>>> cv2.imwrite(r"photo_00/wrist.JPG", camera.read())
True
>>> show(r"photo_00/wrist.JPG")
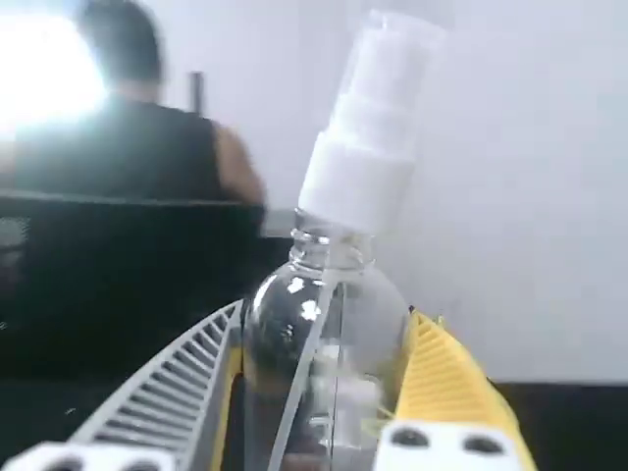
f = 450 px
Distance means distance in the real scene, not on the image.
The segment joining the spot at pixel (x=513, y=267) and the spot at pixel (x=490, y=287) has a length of 9.5 centimeters.
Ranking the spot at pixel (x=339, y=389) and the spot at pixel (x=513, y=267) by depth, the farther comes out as the spot at pixel (x=513, y=267).
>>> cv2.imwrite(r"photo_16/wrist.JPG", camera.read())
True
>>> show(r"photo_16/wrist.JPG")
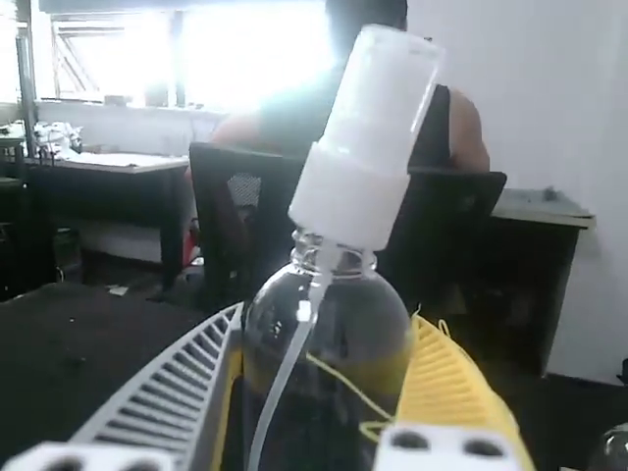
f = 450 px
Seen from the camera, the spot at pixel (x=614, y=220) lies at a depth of 133.1 centimeters.
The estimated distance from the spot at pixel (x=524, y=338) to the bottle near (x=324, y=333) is 161.8 centimeters.
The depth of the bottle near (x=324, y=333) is 10.1 centimeters.
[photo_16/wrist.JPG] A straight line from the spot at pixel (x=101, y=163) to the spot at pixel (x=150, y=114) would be 52.1 centimeters long.
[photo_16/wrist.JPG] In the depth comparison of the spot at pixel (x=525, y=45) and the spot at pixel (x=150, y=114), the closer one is the spot at pixel (x=525, y=45).
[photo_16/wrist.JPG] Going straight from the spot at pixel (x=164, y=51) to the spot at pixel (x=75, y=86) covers 61.6 centimeters.
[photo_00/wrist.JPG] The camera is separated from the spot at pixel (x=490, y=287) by 110.2 centimeters.
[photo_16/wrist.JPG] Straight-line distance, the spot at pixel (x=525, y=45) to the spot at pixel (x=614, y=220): 61.3 centimeters.
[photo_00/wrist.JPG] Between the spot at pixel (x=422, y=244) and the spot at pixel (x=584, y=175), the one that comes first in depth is the spot at pixel (x=584, y=175).
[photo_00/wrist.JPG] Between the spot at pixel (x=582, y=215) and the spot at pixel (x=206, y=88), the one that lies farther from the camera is the spot at pixel (x=206, y=88).
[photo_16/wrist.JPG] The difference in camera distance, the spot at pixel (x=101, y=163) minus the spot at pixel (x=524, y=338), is 44.9 centimeters.
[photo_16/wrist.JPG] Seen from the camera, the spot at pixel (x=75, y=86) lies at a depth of 253.9 centimeters.
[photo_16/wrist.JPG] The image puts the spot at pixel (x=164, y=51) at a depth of 232.3 centimeters.
